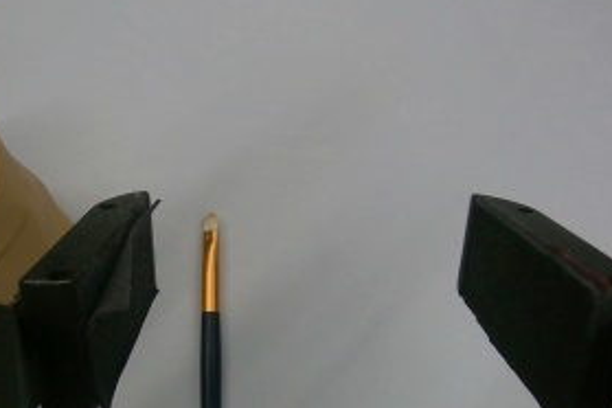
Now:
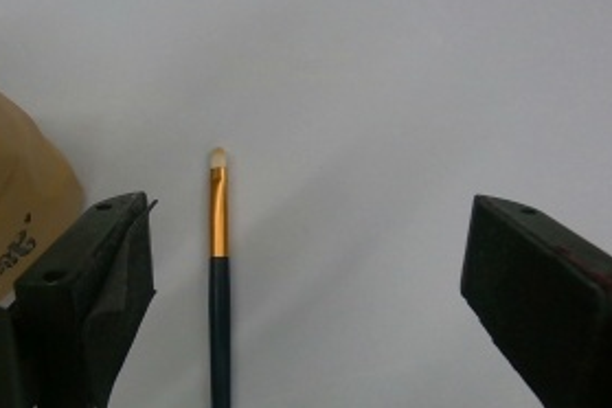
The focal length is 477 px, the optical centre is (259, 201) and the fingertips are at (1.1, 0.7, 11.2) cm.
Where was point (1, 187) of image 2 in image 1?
[12, 236]
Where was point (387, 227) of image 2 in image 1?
[373, 286]
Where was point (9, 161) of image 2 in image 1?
[22, 211]
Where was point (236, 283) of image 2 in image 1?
[227, 339]
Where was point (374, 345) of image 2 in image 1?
[364, 399]
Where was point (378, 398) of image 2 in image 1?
out of view
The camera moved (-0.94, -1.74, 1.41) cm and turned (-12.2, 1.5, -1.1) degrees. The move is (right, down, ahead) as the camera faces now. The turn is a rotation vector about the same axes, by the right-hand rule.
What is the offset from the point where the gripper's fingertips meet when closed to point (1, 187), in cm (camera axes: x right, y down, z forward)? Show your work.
In image 1: (12, 236)
Lens distortion: small
Without the rotation = (12, 236) rotated by (12.2, -1.5, 1.1) degrees = (-6, 129)
Parallax in y = 129 - 187 = -58 px
Pixels from centre = 129 - 201 = -72 px
Depth = (focal length × move down - pixels from centre × move ahead) / parallax = (477 × (-1.74) - (-72) × 1.41) / (-58) = (-829.98 - (-101.52)) / (-58) = -728.46 / (-58) = 12.6 cm
Right of the camera = (x - centre x) × depth / focal length = (1 - 259) × 12.6 / 477 = -6.8 cm
Down from the camera = (y - centre y) × depth / focal length = (187 - 201) × 12.6 / 477 = -0.4 cm
From the fingertips = (right, down, depth) - fingertips = (-6.8, -0.4, 12.6) - (1.1, 0.7, 11.2) = (-7.9, -1.1, 1.4) cm
Would the fingertips close on that exact spot? no
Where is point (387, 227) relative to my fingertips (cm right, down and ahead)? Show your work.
In image 1: (373, 286)
Lens distortion: small
Without the rotation = (373, 286) rotated by (12.2, -1.5, 1.1) degrees = (358, 185)
Parallax in y = 185 - 227 = -42 px
Pixels from centre = 185 - 201 = -16 px
Depth = (focal length × move down - pixels from centre × move ahead) / parallax = (477 × (-1.74) - (-16) × 1.41) / (-42) = (-829.98 - (-22.56)) / (-42) = -807.42 / (-42) = 19.2 cm
Right of the camera = (x - centre x) × depth / focal length = (387 - 259) × 19.2 / 477 = 5.2 cm
Down from the camera = (y - centre y) × depth / focal length = (227 - 201) × 19.2 / 477 = 1.0 cm
From the fingertips = (right, down, depth) - fingertips = (5.2, 1.0, 19.2) - (1.1, 0.7, 11.2) = (4.1, 0.3, 8.0) cm
Would the fingertips close on that exact spot? no
